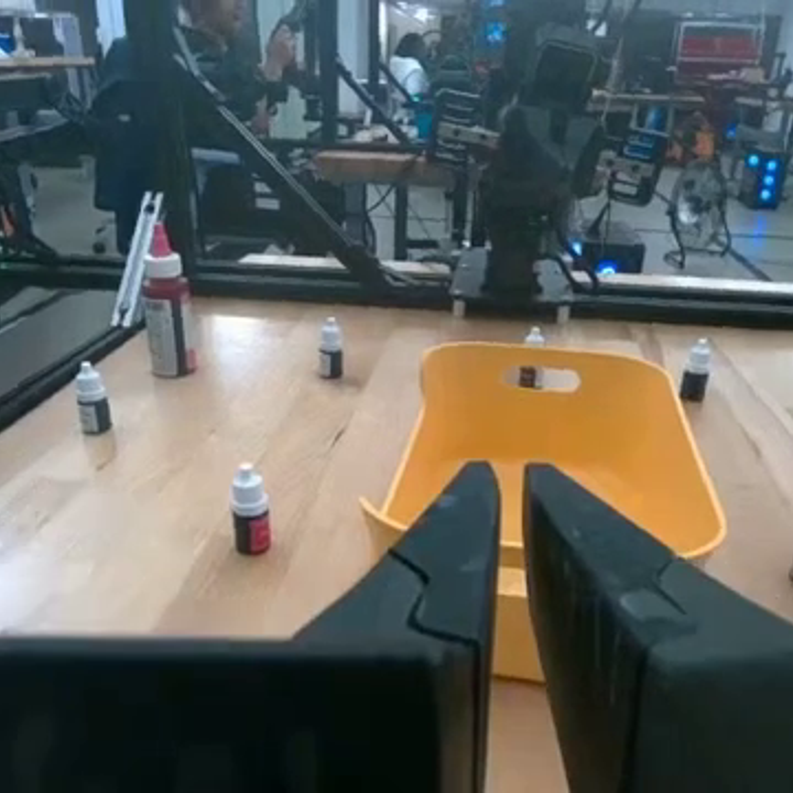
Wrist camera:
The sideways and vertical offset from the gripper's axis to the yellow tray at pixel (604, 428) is 3.6 in right and 4.6 in down.
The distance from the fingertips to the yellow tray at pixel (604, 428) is 13.5 in.
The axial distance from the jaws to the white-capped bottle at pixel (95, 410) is 13.9 in.
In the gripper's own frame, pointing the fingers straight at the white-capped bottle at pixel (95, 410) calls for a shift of 9.5 in left and 4.9 in down.
